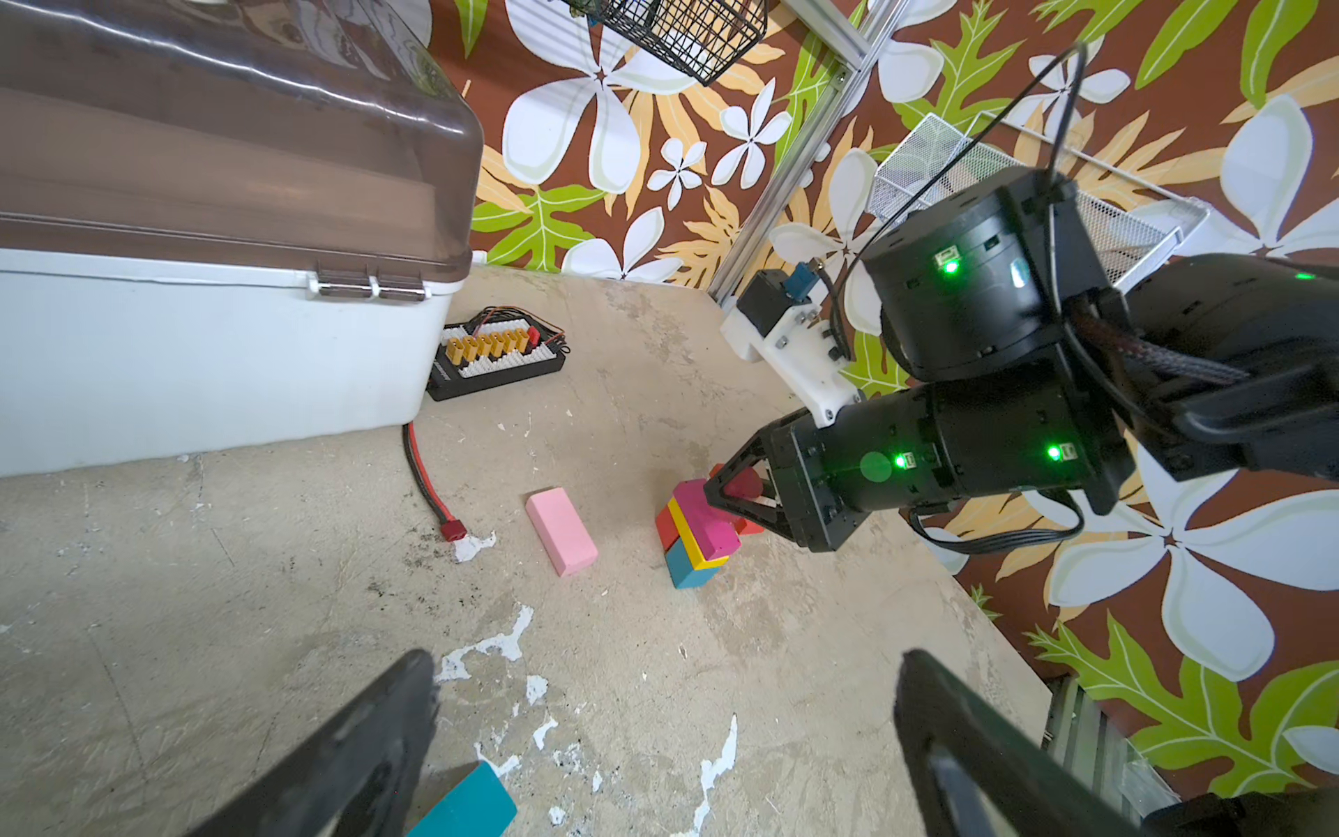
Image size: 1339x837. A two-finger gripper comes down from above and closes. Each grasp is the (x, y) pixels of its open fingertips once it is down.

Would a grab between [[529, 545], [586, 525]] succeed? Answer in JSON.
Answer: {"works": true}

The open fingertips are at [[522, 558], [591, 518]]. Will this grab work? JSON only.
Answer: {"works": true}

